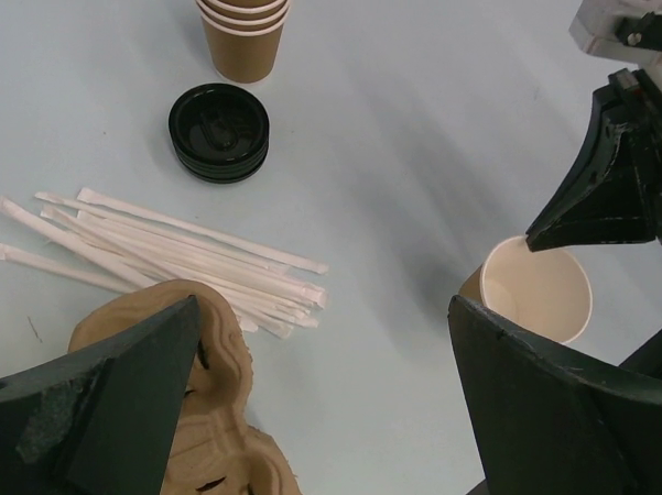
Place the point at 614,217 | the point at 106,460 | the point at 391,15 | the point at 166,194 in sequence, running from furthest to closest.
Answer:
the point at 391,15
the point at 166,194
the point at 614,217
the point at 106,460

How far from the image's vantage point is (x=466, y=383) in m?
0.132

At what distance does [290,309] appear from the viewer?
39.4 cm

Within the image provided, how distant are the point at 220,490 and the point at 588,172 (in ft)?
1.098

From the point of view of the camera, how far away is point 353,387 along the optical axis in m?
0.388

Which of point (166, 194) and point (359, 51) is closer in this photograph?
point (166, 194)

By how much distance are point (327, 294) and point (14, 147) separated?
32.5 centimetres

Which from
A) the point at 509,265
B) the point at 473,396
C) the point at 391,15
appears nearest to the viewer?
the point at 473,396

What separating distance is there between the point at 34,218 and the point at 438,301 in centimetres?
38.0

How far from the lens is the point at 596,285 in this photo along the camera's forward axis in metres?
0.469

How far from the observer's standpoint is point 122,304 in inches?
10.93

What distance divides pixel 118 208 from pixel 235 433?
0.790 feet

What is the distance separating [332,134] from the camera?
467 mm

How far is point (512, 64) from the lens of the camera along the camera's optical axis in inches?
21.60

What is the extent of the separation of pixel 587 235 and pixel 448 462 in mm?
229

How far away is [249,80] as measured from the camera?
45.7cm

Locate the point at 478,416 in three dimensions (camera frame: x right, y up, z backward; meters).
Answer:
(0.042, -0.048, -0.121)

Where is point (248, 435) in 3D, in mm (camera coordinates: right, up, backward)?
(-54, -123, -279)

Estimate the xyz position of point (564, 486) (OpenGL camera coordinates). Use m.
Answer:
(0.043, -0.044, -0.078)

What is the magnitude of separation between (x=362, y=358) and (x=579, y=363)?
32.1 centimetres

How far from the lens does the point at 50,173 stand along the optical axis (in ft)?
1.309

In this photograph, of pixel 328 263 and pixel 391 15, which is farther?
pixel 391 15

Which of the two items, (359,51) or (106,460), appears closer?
(106,460)
